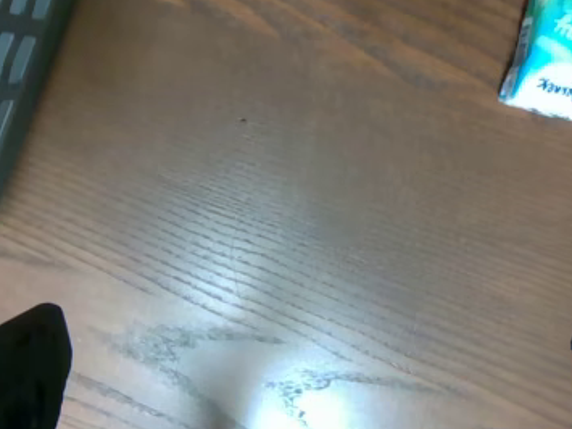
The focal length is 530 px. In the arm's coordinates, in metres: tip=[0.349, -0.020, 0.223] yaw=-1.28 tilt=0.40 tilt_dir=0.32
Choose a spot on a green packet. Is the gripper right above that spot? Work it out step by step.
Green packet: at (567, 45)
Going straight down, the gripper lands at: (319, 183)
Offset right in the image ≈ 0.134 m
Offset up in the image ≈ 0.082 m
Image right, in the arm's axes = (cos(yaw), sin(yaw)) = (cos(-1.28), sin(-1.28)) = (0.287, -0.958)
Image up, in the arm's axes = (-sin(yaw), cos(yaw)) = (0.958, 0.287)
Move = offset right × image right + offset up × image up = 0.134 × (0.287, -0.958) + 0.082 × (0.958, 0.287) = (0.117, -0.105) m
Goal = tip + move = (0.349, -0.020) + (0.117, -0.105) = (0.466, -0.125) m
Distance to move = √(0.117² + (-0.105)²) = 0.157 m
Lined up (within 0.02 m)? 0.157 ≥ 0.02, so no
